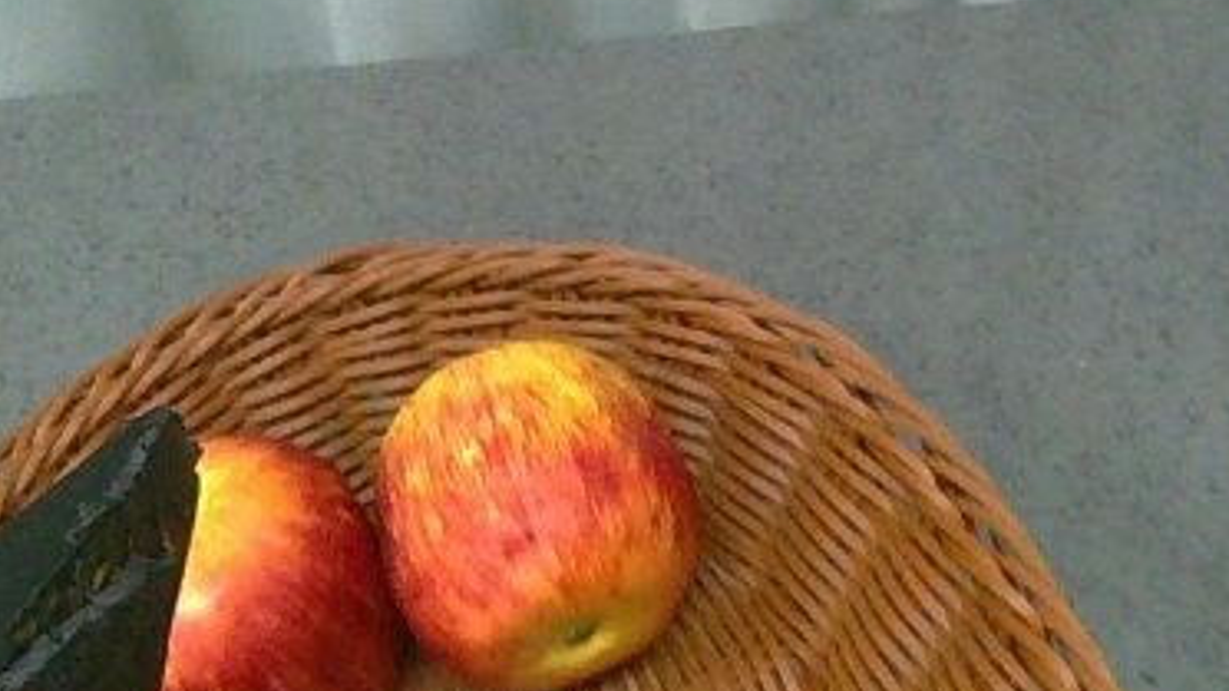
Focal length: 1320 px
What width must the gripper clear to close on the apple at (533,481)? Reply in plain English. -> Just about 6.5 cm.
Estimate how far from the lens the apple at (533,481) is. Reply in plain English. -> Around 26.2 cm.
